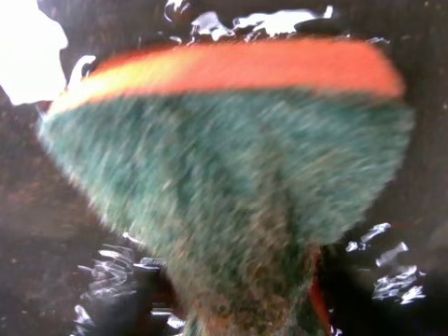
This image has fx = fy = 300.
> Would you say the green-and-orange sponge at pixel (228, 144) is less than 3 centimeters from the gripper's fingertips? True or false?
False.
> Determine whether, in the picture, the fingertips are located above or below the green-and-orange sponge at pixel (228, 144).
Below.
